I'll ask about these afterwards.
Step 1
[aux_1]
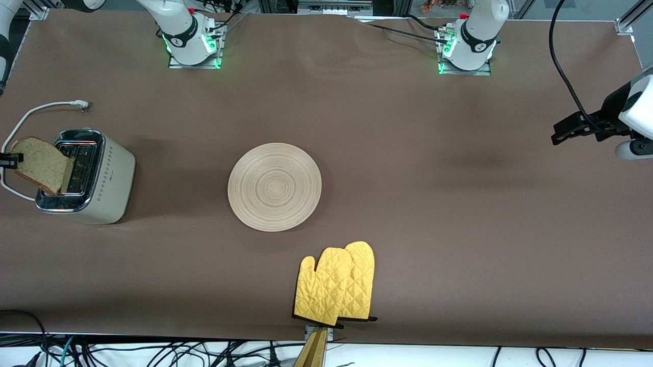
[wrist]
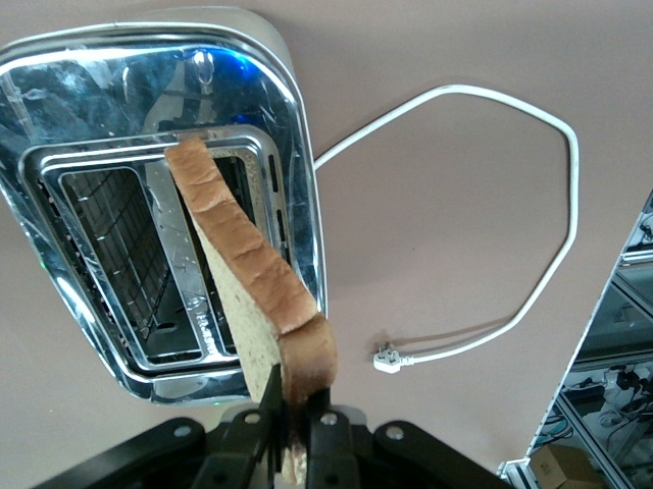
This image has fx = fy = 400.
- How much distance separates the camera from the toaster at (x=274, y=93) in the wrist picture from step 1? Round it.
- The camera is 0.18 metres from the toaster at (x=274, y=93) in the wrist picture from step 1.
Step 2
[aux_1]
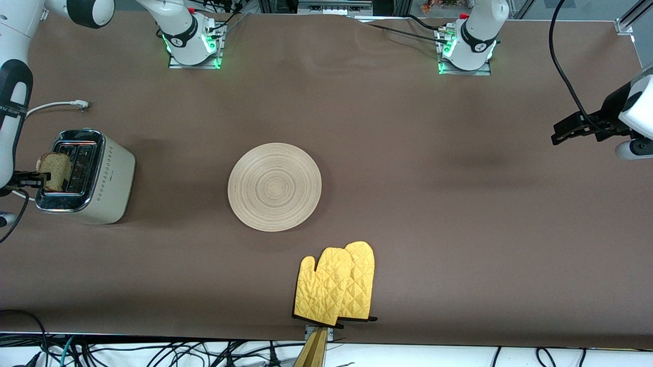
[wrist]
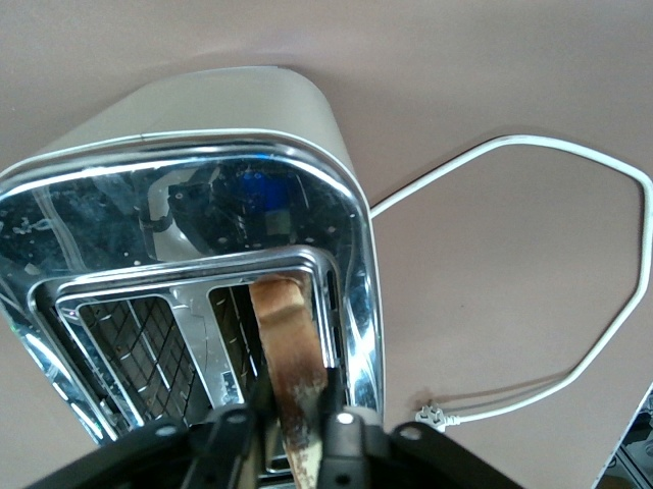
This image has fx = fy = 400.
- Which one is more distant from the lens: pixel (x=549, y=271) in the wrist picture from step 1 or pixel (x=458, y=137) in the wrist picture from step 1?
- I'd go with pixel (x=549, y=271) in the wrist picture from step 1.
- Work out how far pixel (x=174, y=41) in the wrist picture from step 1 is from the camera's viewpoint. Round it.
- Depth: 0.16 metres.
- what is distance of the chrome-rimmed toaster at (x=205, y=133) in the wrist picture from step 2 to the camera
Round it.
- Looks like 0.13 metres.
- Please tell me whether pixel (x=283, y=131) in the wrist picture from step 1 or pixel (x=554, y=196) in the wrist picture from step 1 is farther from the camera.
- Pixel (x=554, y=196) in the wrist picture from step 1, I'd say.
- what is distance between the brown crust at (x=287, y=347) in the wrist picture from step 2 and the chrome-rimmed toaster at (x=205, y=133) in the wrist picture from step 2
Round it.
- Somewhere around 0.08 metres.
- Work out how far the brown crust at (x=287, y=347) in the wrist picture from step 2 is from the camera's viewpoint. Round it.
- 0.14 metres, roughly.
